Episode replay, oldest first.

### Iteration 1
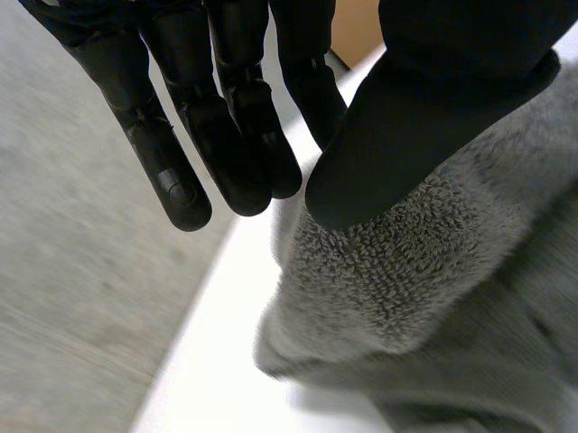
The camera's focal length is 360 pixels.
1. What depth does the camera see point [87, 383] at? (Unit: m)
0.532

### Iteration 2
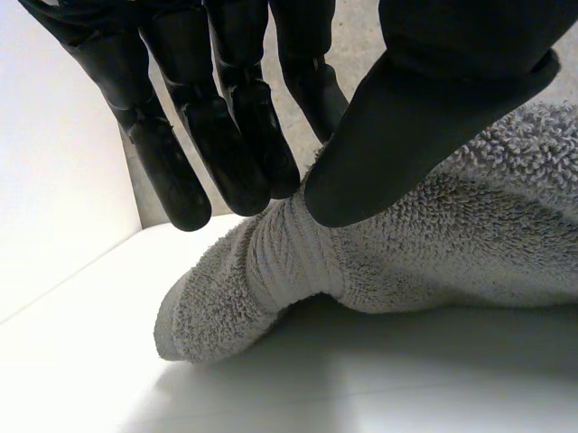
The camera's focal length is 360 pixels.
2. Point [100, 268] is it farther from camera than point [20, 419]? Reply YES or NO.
YES
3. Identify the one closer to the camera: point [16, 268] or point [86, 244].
point [16, 268]
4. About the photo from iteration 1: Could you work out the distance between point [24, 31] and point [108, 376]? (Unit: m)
0.641
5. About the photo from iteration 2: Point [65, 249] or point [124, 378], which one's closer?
point [124, 378]
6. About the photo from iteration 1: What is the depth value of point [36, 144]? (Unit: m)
0.600
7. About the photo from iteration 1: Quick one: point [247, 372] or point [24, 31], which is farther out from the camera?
point [24, 31]
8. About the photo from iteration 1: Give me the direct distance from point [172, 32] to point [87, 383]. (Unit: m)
0.589
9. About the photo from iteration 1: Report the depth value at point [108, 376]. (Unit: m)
0.552
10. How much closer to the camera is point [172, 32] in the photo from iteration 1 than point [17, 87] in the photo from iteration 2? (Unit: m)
0.307
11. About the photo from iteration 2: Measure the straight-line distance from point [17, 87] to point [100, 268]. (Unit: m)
0.239
